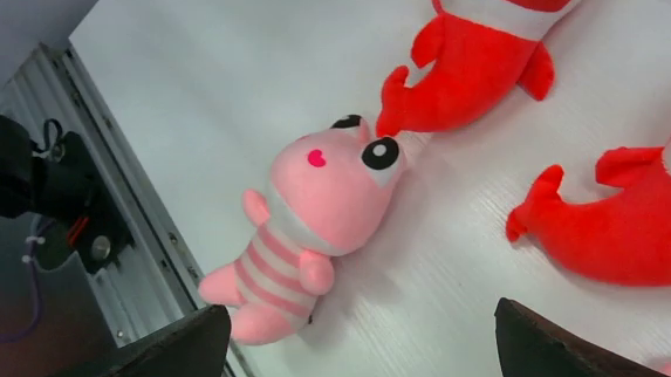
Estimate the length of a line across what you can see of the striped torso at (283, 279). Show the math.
Physical size ≈ 7.1 cm
Opposite edges: (244, 252), (314, 301)
Apparent size = √((314 - 244)² + (301 - 252)²) = 85 px
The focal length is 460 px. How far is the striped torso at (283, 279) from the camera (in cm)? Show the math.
Depth = focal length × physical size / apparent size = 460 × 7.1 / 85 = 38.4 cm
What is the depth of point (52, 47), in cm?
67.2
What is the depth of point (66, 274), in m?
0.55
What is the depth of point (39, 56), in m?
0.66
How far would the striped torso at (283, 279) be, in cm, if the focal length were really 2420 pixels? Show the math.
Depth = focal length × physical size / apparent size = 2420 × 7.1 / 85 = 202.1 cm
